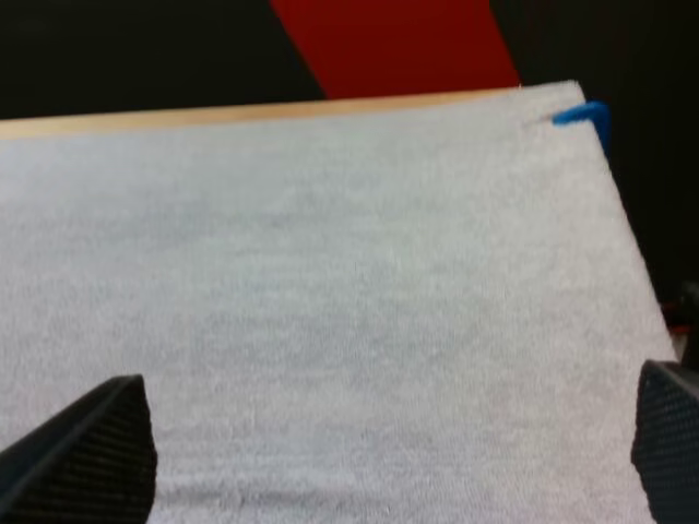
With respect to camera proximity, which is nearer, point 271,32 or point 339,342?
point 339,342

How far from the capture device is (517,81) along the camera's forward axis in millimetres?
972

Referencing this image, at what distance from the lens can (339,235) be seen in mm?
569

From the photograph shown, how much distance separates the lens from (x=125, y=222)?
61.8 centimetres

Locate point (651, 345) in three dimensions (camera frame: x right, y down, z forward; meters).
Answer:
(0.193, 0.048, 0.440)

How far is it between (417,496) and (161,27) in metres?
0.744

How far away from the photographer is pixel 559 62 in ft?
3.069

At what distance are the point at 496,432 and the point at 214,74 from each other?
2.320 ft

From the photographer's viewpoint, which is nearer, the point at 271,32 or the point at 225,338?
the point at 225,338

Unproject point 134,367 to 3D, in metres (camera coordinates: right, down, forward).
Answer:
(-0.162, 0.069, 0.487)

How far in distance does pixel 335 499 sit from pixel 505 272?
0.218 m

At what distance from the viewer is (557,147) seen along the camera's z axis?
0.618 m

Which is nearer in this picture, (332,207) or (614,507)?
(614,507)

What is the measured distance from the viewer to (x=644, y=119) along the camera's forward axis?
0.952m

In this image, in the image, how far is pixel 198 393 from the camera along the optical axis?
462 mm

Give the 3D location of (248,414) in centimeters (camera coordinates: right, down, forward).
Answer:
(-7.2, 9.5, 44.3)

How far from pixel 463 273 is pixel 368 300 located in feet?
0.253

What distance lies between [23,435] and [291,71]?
25.18 inches

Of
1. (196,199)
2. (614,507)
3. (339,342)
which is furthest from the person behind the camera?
(196,199)

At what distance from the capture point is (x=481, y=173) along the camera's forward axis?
0.605 metres

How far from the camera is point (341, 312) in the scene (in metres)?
0.501

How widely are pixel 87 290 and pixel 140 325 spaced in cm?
7.1

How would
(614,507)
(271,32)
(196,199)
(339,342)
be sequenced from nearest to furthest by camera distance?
1. (614,507)
2. (339,342)
3. (196,199)
4. (271,32)
